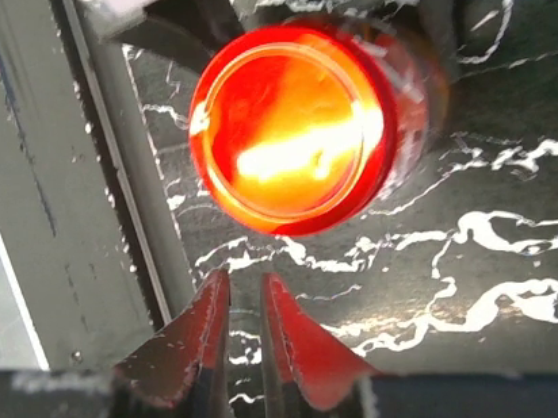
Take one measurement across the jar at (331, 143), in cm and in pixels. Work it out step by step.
Actual span ≈ 5.8 cm
Edge pixels: (273, 26), (364, 208)
Span in pixels = √((364 − 273)² + (208 − 26)²) = 203 px
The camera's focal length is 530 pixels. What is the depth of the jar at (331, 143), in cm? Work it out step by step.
Distance from the camera = focal length × actual span ÷ span in pixels = 530 × 5.8 ÷ 203 = 15.1 cm
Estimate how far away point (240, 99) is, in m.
0.159
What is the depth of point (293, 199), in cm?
16.0
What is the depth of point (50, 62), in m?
0.351
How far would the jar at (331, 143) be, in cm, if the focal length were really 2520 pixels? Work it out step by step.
Distance from the camera = focal length × actual span ÷ span in pixels = 2520 × 5.8 ÷ 203 = 72.0 cm
